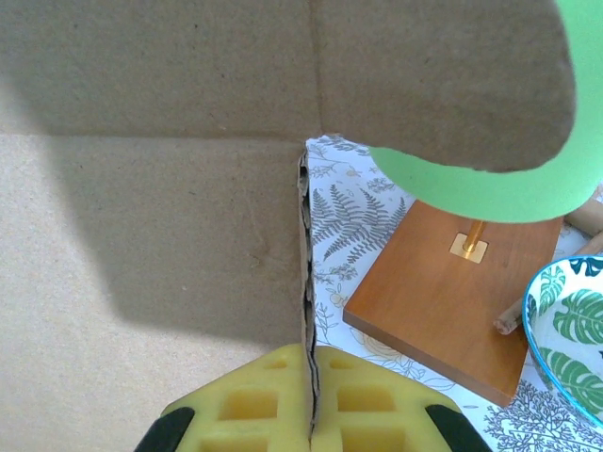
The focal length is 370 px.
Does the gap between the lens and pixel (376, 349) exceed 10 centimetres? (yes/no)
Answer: yes
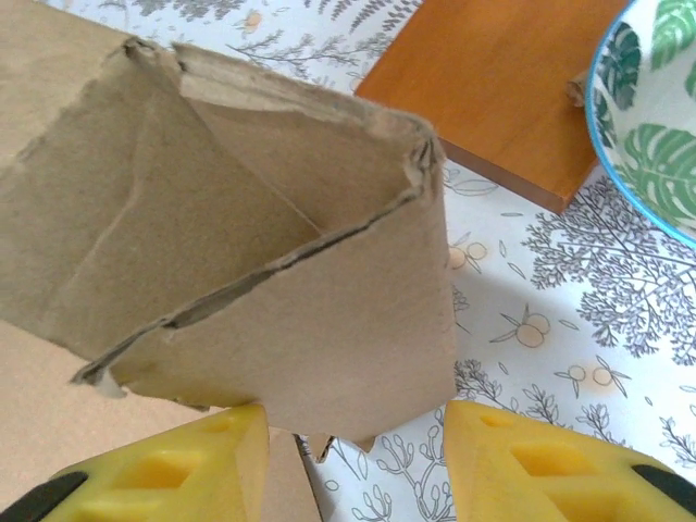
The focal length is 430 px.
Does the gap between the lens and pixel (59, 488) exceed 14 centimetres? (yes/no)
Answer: no
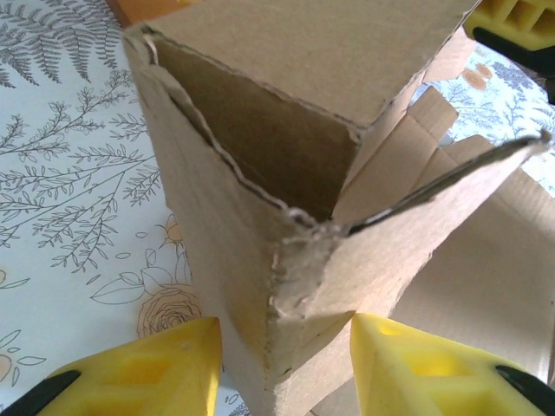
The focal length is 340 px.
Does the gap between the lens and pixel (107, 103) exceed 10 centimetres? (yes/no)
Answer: yes
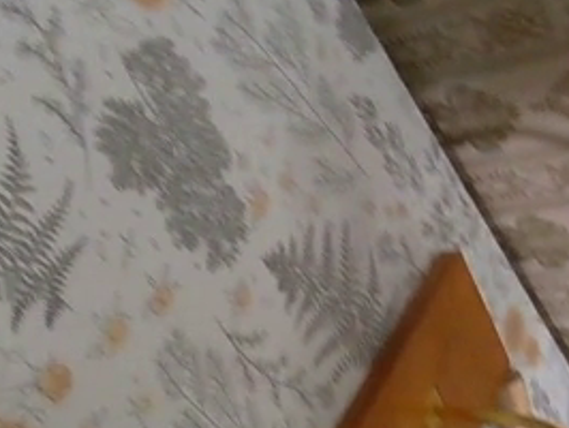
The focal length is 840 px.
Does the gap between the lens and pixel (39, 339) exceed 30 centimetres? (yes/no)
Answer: yes
